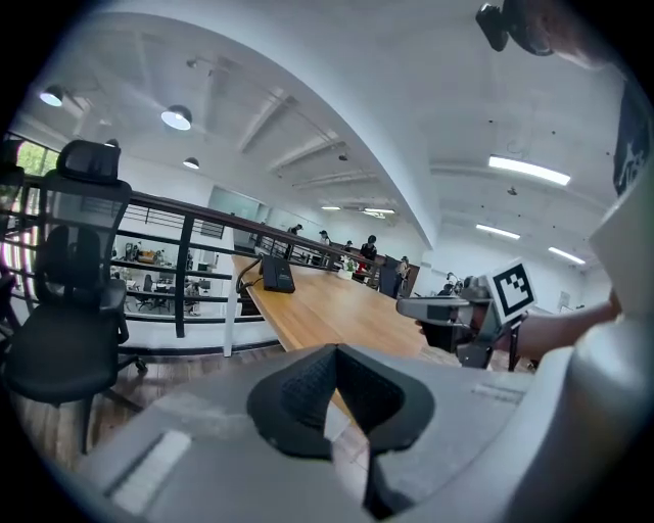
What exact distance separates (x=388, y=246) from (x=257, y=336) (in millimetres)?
5997

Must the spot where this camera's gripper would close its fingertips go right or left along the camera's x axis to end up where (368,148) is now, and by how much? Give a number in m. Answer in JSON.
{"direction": "right", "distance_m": 0.440}

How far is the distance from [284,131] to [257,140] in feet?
4.352

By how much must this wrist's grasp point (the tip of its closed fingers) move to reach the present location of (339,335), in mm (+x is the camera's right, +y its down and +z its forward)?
(21, 143, 294)

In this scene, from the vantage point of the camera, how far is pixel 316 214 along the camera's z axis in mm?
7524

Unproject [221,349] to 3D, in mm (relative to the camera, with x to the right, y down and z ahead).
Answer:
(-821, 651, 947)

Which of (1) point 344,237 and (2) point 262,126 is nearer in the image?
(2) point 262,126

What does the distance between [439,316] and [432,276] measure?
6.187 meters

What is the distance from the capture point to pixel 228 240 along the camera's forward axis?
4.718 m

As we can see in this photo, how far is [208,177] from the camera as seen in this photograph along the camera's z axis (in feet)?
15.244

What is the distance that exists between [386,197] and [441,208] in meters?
1.999

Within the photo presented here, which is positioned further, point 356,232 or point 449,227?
point 356,232

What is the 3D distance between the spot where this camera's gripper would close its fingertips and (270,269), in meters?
0.565

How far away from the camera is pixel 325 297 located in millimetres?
700

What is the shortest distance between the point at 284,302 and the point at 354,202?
6.268 metres

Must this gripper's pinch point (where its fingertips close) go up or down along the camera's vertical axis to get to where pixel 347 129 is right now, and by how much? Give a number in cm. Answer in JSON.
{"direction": "up", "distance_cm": 143.9}

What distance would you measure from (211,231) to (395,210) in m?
7.317

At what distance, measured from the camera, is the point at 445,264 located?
4.888 meters

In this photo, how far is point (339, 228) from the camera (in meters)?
7.214

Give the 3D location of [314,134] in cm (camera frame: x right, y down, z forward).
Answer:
(-39.2, -340.9, 332.7)

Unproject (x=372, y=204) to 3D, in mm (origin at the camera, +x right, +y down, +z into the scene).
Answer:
(1703, -2358, 5748)

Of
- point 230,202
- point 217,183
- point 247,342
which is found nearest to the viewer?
point 247,342

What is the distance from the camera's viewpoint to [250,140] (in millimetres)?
4021

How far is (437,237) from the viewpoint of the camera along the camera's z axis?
16.937 ft

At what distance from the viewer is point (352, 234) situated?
22.696 ft

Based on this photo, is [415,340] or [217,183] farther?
[217,183]

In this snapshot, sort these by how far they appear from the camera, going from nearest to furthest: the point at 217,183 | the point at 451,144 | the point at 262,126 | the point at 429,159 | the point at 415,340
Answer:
the point at 415,340
the point at 451,144
the point at 429,159
the point at 262,126
the point at 217,183
